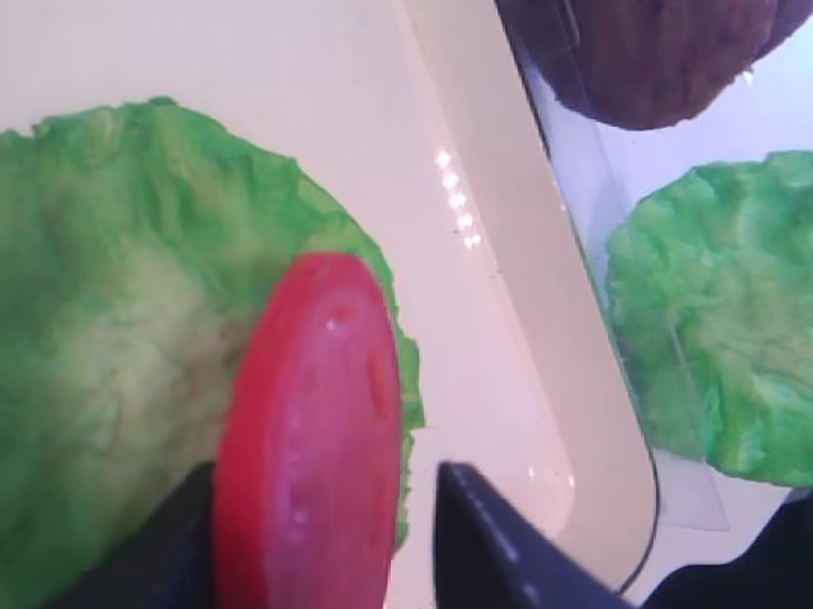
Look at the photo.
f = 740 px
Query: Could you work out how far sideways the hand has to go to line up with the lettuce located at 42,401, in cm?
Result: 5.1 left
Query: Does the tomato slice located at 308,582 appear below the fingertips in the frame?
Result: yes
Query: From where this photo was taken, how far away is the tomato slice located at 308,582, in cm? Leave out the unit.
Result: 10.5
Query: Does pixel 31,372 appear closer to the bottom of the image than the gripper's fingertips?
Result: no
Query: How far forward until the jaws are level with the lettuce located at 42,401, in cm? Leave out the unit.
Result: 1.4
